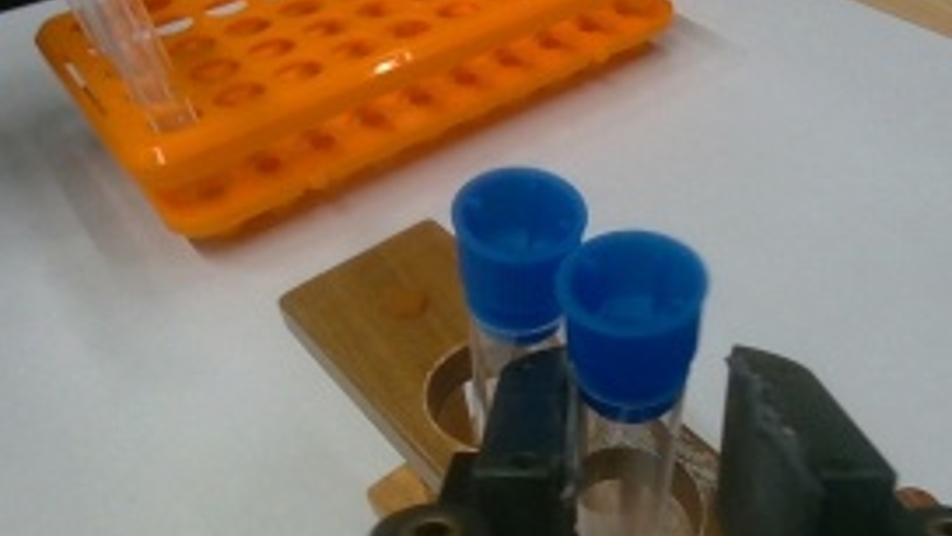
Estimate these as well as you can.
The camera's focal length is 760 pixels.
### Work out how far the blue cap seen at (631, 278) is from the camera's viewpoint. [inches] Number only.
3.0

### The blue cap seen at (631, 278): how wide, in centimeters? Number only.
1.2

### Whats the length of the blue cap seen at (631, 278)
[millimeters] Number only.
18

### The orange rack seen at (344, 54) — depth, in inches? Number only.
11.2

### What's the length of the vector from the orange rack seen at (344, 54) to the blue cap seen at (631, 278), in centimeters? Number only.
25.2

